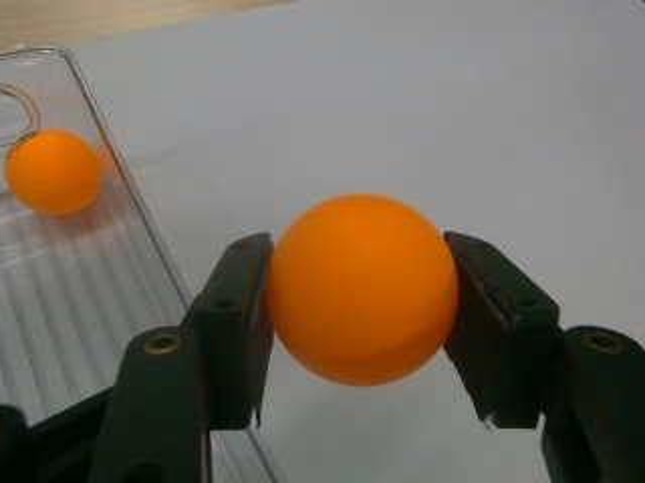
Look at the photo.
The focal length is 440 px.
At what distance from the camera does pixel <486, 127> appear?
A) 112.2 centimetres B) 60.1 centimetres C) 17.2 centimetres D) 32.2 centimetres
D
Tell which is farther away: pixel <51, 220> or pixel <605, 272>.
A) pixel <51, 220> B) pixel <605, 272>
B
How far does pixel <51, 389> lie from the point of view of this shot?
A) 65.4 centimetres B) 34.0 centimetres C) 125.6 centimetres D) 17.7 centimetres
D
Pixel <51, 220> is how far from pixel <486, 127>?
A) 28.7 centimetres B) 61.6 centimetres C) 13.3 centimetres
A
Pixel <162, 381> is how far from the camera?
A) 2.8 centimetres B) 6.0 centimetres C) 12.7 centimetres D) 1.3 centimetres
B
